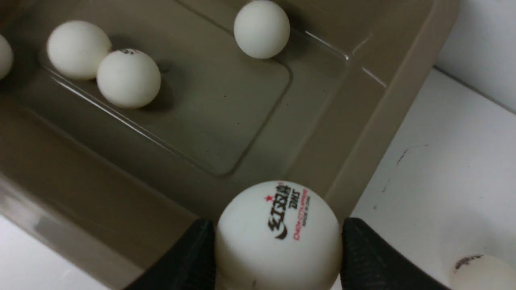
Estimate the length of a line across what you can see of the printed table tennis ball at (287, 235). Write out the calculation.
Actual span: about 3.7 cm
Edges: (215, 235), (340, 235)
Span in pixels = 340 - 215 = 125 px
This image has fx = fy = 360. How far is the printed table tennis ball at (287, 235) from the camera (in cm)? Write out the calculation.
Depth = focal length * actual span / span in pixels = 360 * 3.7 / 125 = 10.7 cm
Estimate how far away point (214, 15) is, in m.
0.29
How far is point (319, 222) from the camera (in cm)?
10.6
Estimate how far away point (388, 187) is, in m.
0.26
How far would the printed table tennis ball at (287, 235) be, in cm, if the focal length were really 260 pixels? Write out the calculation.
Depth = focal length * actual span / span in pixels = 260 * 3.7 / 125 = 7.7 cm
